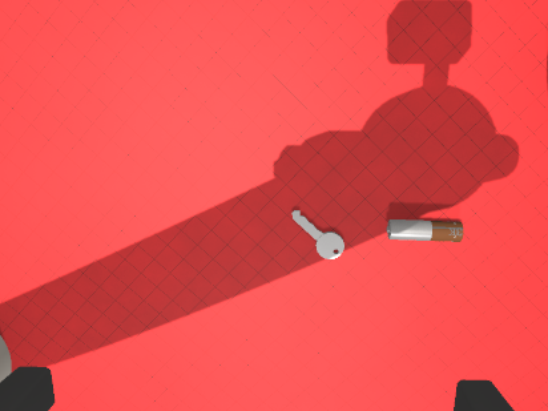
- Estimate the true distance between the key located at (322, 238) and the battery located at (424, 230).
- 0.072 m.
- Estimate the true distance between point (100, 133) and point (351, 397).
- 0.277 m.
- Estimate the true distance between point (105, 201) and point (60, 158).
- 0.043 m.
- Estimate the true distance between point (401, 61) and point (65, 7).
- 0.224 m.
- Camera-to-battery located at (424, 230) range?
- 0.304 m.
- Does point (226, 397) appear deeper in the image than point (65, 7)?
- Yes.
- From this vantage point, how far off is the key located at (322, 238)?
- 0.323 m.
